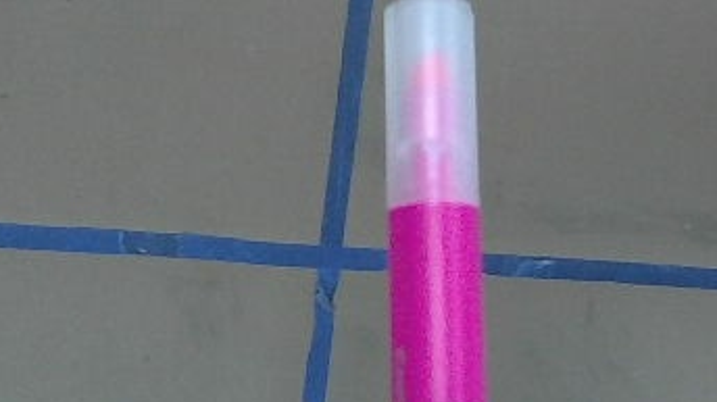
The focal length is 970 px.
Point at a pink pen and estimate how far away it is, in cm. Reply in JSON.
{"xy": [430, 26], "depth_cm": 17.1}
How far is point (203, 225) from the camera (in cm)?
39.0
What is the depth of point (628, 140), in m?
0.42
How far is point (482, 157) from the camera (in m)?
0.41
